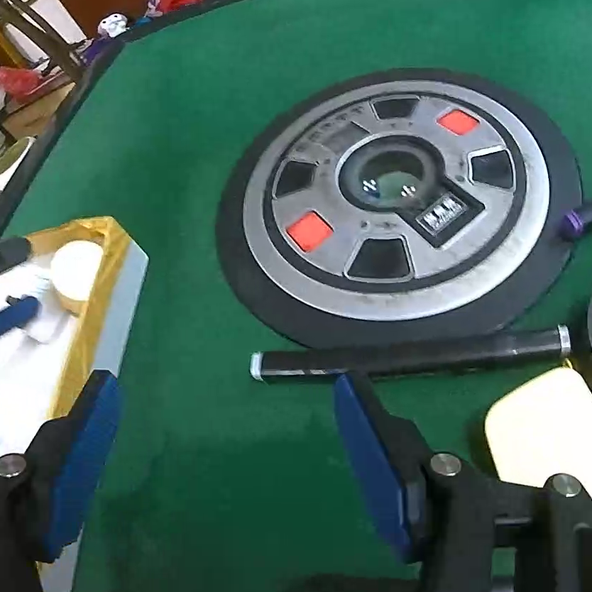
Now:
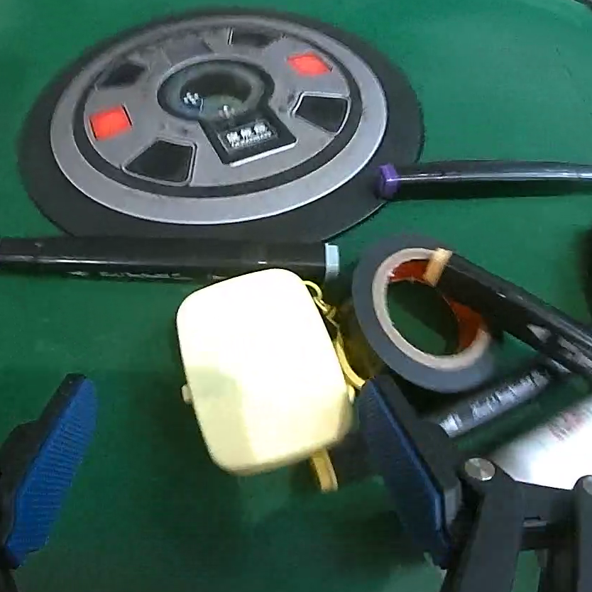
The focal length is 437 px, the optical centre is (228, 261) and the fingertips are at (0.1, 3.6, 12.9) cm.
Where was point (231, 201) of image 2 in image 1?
[456, 284]
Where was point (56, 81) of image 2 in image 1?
[226, 198]
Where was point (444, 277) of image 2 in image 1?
out of view
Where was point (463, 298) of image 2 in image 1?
out of view
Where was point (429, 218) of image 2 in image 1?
out of view
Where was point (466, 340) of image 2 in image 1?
out of view
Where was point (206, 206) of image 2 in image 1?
[438, 294]
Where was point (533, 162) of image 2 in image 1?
out of view
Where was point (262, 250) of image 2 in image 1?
[512, 340]
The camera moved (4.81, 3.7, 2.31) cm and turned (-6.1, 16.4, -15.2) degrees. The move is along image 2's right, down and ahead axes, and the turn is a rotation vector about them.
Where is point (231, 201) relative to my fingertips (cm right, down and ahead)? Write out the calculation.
Match in image 1: (456, 284)
Lens distortion: too large to triangulate
Depth by eye ≈ 19.3 cm
Right of the camera = (x - centre x) * depth / focal length = (231 - 228) * 19.3 / 437 = 0.1 cm
Down from the camera = (y - centre y) * depth / focal length = (201 - 261) * 19.3 / 437 = -2.6 cm
From the fingertips = (right, down, depth) - fingertips = (0.1, -2.6, 19.3) - (0.1, 3.6, 12.9) = (0.0, -6.2, 6.4) cm
Between the fingers? no
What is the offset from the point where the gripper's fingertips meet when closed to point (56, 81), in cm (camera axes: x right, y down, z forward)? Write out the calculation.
Match in image 1: (226, 198)
Lens distortion: too large to triangulate
Depth by eye ≈ 26.2 cm
Right of the camera ≈ -11.7 cm
Down from the camera ≈ -12.2 cm
From the fingertips = (right, down, depth) - fingertips = (-11.7, -12.2, 26.2) - (0.1, 3.6, 12.9) = (-11.8, -15.8, 13.3) cm
Between the fingers? no
